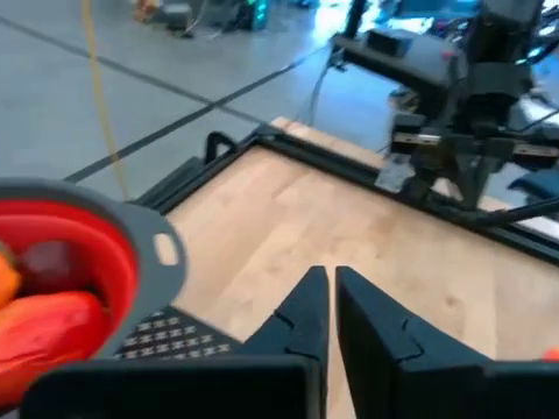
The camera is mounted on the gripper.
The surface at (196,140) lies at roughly 2.56 metres from the camera.
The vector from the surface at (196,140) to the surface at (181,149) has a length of 0.17 metres.
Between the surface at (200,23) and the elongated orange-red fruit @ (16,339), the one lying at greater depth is the surface at (200,23).
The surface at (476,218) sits 0.73 metres from the camera.
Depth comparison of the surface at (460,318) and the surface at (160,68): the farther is the surface at (160,68).
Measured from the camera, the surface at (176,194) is 0.64 metres away.
